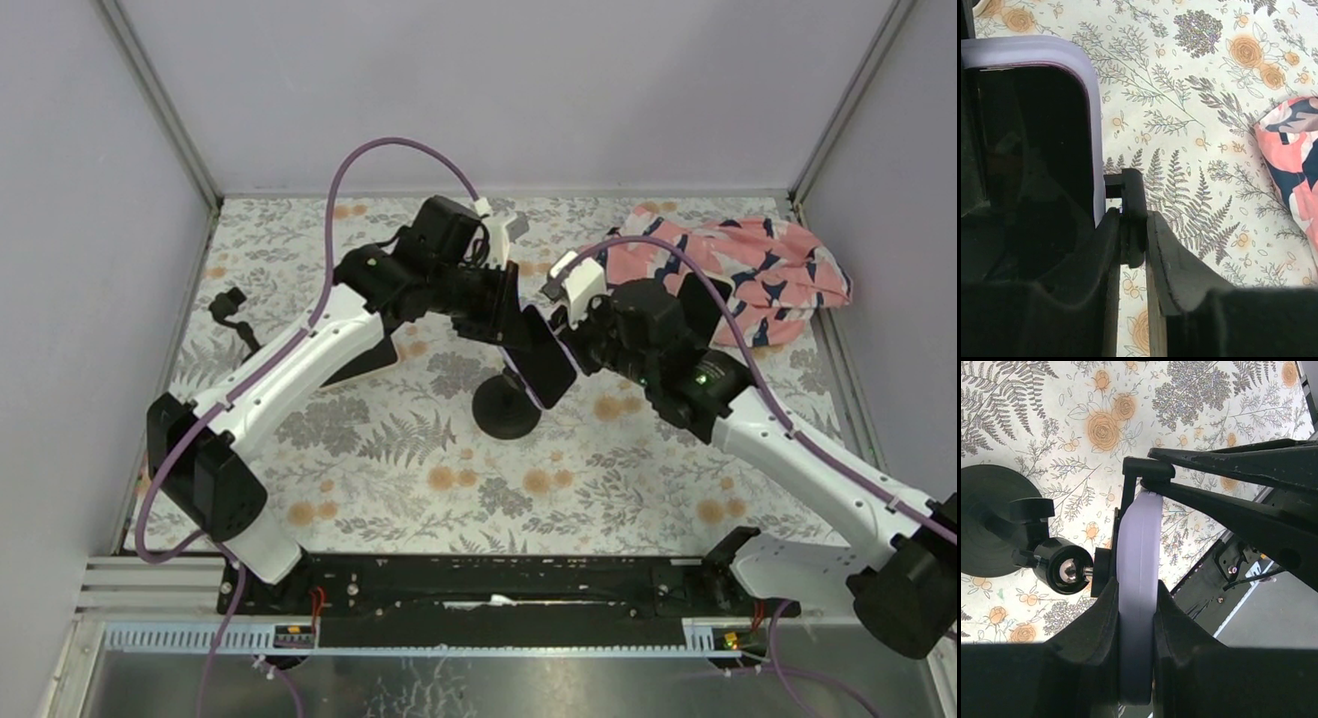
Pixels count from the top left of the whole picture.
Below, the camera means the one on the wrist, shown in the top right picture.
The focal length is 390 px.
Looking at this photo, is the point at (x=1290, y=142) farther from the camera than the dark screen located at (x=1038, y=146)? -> yes
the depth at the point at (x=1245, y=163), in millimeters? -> 407 mm
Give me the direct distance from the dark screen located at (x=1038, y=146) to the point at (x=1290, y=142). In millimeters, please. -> 314 mm
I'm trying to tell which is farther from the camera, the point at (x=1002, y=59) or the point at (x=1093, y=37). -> the point at (x=1093, y=37)
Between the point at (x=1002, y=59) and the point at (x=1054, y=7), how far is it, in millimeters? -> 351 mm
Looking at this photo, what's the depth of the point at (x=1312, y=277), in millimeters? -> 394 mm
